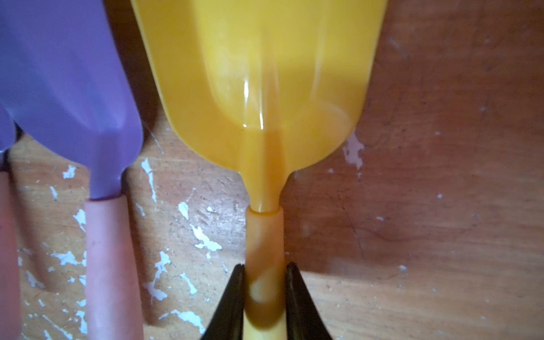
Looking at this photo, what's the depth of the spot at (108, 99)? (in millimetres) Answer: 89
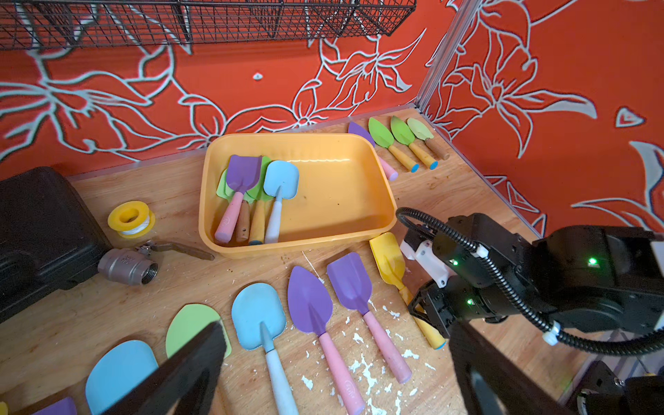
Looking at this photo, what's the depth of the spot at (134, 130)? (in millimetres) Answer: 458
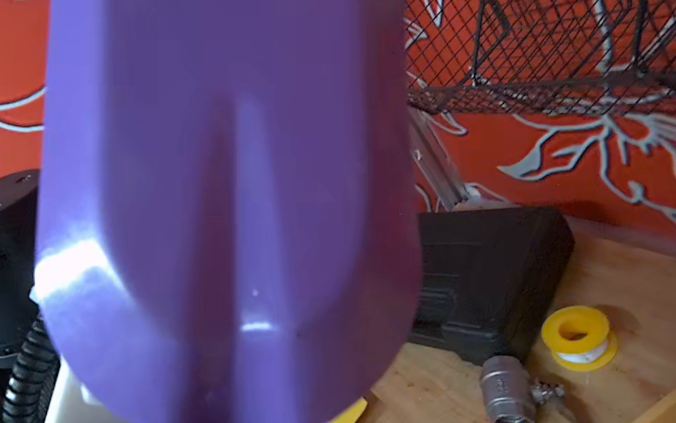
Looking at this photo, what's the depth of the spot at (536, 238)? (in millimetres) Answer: 612
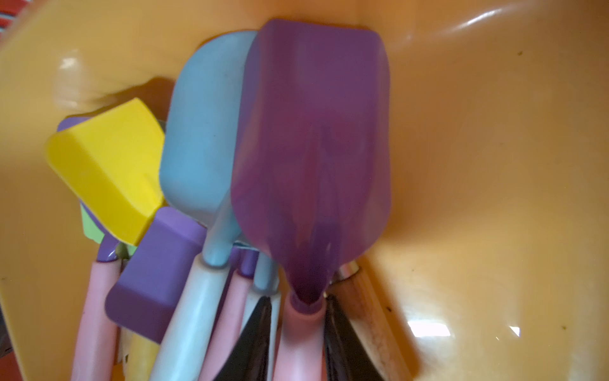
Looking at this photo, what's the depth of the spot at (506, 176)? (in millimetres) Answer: 84
